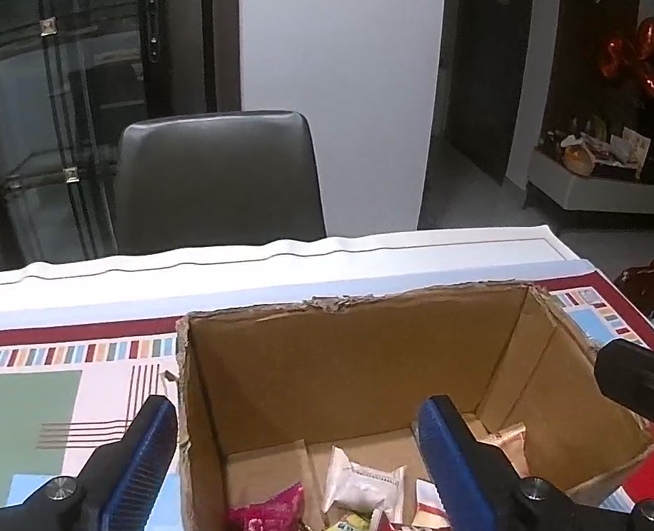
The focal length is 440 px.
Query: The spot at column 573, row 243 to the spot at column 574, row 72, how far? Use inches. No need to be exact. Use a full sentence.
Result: Between the spot at column 573, row 243 and the spot at column 574, row 72, the distance is 39 inches.
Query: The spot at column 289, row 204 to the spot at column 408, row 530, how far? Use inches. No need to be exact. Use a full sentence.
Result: Between the spot at column 289, row 204 and the spot at column 408, row 530, the distance is 26 inches.
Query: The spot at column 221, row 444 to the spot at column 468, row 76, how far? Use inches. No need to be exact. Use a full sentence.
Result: Between the spot at column 221, row 444 and the spot at column 468, row 76, the distance is 132 inches.
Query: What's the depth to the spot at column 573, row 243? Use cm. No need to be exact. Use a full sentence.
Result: Seen from the camera, the spot at column 573, row 243 lies at a depth of 212 centimeters.
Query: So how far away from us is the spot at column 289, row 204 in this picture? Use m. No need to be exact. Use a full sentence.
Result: The z-distance from the camera to the spot at column 289, row 204 is 0.82 meters.
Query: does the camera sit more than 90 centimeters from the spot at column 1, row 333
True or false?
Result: false
